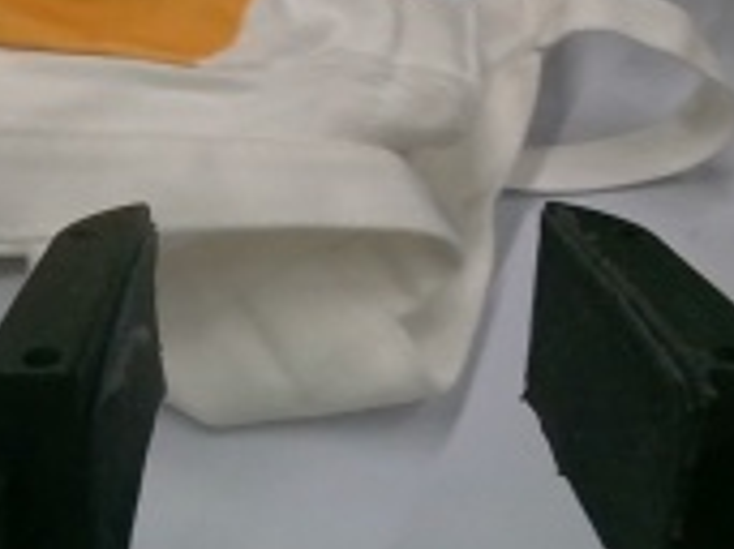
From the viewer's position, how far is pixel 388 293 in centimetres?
21.9

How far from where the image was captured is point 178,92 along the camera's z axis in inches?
8.36

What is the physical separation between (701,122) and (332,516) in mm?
199

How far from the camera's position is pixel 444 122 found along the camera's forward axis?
0.229 meters

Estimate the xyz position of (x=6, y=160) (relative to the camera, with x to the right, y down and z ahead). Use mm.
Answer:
(-78, -24, 192)

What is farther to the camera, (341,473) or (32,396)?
(341,473)

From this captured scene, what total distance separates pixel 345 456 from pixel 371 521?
0.056 feet

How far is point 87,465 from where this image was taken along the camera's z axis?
7.1cm

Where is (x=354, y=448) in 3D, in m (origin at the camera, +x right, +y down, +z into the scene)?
(-0.003, 0.039, 0.212)

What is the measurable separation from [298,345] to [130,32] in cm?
10.6

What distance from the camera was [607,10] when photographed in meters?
0.285

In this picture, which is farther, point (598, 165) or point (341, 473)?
point (598, 165)

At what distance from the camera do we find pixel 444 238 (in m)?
0.208

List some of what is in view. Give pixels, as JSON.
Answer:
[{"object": "bag", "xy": [208, 70]}]

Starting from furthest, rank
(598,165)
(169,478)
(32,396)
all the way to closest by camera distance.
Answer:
1. (598,165)
2. (169,478)
3. (32,396)

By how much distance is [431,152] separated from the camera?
23.6cm

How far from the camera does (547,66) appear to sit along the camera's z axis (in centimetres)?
36.3

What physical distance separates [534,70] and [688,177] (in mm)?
64
